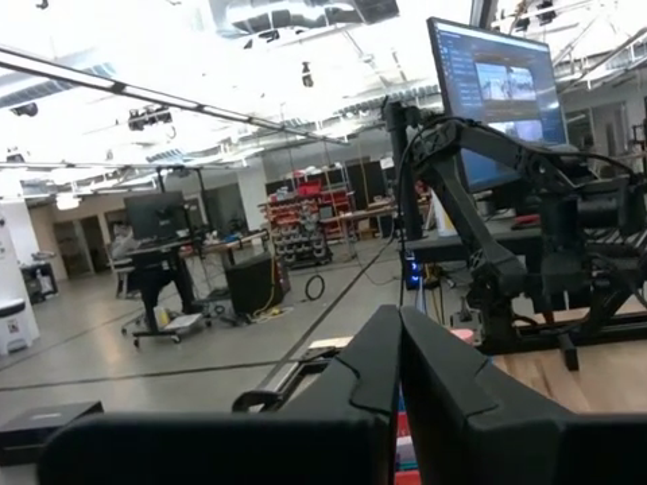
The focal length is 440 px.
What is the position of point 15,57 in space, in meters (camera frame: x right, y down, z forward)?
(-1.630, -0.985, 2.439)

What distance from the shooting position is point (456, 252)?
103.5cm

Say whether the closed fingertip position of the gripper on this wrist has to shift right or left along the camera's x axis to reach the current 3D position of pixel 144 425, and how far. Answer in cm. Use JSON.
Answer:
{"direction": "left", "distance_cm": 3.3}

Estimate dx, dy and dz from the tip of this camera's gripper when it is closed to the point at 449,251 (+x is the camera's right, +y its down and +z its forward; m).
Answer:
(0.289, 0.001, 0.936)

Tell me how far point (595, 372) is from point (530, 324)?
157mm

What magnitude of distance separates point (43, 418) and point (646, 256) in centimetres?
276.0

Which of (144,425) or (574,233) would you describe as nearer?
(144,425)

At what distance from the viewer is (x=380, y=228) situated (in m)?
4.800

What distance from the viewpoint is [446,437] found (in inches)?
2.55

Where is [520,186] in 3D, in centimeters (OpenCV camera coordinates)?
(53.3, -15.1, 114.0)

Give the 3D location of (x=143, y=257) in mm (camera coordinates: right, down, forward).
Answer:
(-1406, 123, 3537)

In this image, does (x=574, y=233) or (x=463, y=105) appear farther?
(x=463, y=105)

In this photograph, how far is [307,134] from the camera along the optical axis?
4763 millimetres

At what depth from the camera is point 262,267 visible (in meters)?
3.711

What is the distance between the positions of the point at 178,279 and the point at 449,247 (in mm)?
3111

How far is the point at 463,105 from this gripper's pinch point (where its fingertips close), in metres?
0.943

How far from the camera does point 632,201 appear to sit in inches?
20.16

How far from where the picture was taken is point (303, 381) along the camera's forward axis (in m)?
0.757

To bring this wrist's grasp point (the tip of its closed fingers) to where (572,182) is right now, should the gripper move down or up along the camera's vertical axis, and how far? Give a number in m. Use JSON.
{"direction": "up", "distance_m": 0.101}

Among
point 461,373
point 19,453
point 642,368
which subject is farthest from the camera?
point 19,453

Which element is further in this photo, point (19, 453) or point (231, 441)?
point (19, 453)

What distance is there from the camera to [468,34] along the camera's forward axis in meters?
1.003

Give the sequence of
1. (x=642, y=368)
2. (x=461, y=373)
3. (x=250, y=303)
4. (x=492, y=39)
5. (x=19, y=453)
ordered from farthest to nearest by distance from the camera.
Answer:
1. (x=250, y=303)
2. (x=19, y=453)
3. (x=492, y=39)
4. (x=642, y=368)
5. (x=461, y=373)

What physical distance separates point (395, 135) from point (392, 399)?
3.711 ft

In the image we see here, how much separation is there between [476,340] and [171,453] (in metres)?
0.754

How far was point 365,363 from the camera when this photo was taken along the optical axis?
73 millimetres

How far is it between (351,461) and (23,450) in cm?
293.0
